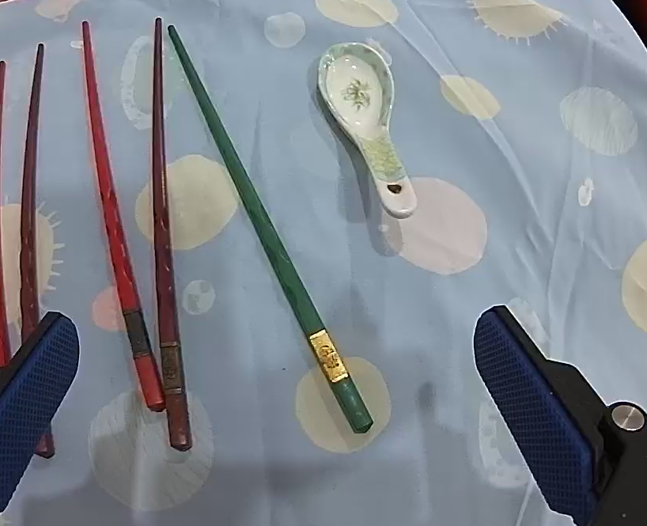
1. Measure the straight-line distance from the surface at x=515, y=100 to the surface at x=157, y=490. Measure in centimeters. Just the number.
24.7
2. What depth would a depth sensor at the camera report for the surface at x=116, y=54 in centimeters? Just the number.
24.8
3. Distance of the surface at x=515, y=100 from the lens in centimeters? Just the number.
24.0
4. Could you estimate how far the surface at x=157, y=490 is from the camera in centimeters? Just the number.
15.6
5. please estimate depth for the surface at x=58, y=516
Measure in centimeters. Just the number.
14.5
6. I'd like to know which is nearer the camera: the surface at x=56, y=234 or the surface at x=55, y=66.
surface at x=56, y=234
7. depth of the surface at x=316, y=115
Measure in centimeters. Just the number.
23.2
